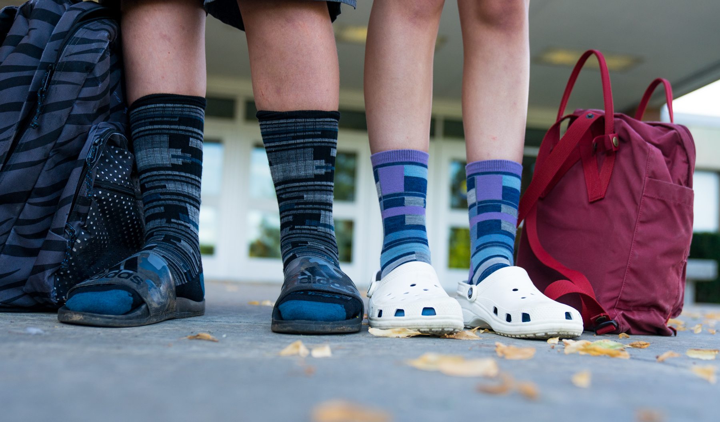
Depth of the white croc clog at [516, 307] from the viewer? 98.6 cm
Measure the width of the dark patterned sock at [163, 197] from the image. 8.6 cm
What's the white croc clog at [516, 307]'s width? 9.1 cm
